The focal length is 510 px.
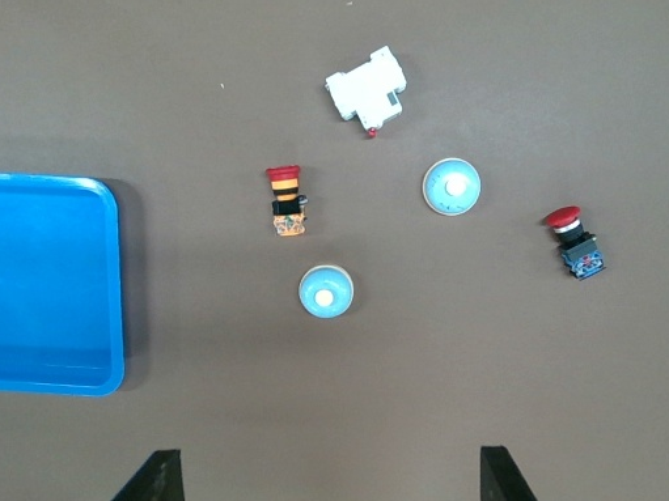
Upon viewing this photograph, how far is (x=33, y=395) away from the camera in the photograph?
0.665 meters

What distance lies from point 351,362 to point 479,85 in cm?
35.6

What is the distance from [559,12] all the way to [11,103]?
62.6 centimetres

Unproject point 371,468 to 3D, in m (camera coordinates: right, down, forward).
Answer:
(0.047, 0.281, 0.637)

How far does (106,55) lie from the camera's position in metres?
0.594

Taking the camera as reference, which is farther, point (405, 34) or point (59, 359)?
point (59, 359)

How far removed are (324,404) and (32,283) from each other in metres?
0.390

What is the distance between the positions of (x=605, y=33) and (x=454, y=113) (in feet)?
0.590

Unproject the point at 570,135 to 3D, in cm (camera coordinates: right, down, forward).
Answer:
(26.4, -12.9, 55.6)

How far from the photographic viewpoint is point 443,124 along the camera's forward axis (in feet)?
1.869

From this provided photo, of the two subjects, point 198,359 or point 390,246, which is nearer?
point 390,246

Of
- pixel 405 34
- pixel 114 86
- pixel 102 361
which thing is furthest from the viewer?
pixel 102 361

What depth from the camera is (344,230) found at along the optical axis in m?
0.597

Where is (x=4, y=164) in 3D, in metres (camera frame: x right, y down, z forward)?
(-0.389, -0.101, 0.623)

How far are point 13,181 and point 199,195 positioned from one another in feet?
0.669

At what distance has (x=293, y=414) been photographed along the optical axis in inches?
25.01

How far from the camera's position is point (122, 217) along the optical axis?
2.031 feet

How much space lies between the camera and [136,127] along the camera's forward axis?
602 mm

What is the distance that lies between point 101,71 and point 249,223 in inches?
9.36

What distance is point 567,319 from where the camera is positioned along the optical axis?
58.5 cm

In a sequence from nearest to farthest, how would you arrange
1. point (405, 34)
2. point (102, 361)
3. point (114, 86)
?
point (405, 34)
point (114, 86)
point (102, 361)

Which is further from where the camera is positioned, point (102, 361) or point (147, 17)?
point (102, 361)

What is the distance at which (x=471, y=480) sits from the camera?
62.6 cm
